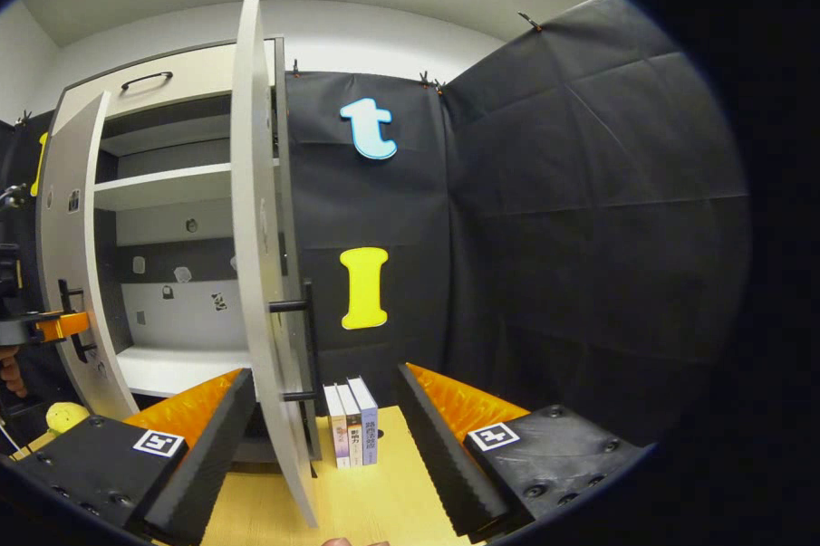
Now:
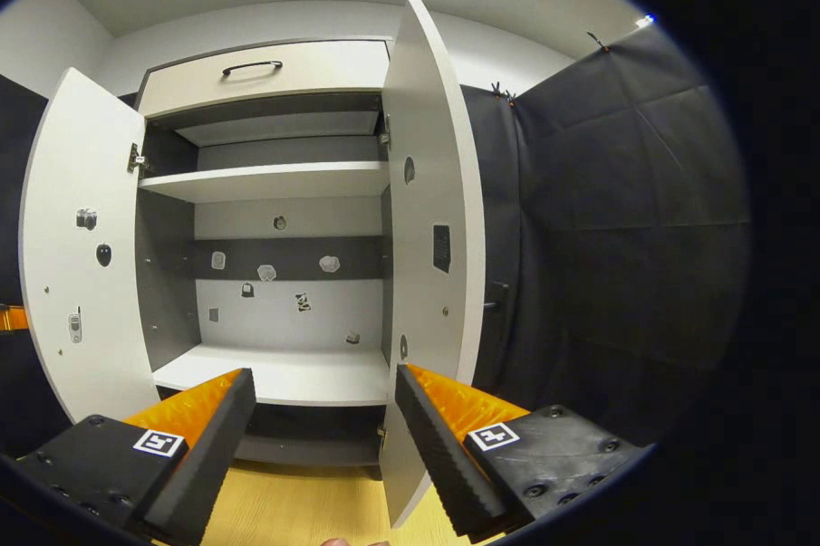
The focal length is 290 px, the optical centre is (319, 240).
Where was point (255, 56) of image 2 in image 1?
[152, 68]
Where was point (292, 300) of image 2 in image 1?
[209, 300]
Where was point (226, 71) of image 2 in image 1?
[124, 85]
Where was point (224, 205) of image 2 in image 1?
[141, 212]
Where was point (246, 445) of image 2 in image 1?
hidden
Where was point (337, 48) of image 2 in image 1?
[226, 52]
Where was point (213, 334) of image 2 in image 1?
[142, 336]
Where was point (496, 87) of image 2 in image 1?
[424, 76]
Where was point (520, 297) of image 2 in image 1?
[454, 286]
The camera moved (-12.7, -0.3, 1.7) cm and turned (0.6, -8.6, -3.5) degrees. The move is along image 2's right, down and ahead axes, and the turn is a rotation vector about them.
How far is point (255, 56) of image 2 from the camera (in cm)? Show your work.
In image 1: (152, 68)
Lens distortion: too large to triangulate
Depth ≈ 45.3 cm
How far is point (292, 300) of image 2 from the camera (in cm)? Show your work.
In image 1: (209, 300)
Lens distortion: too large to triangulate
Depth ≈ 75.5 cm
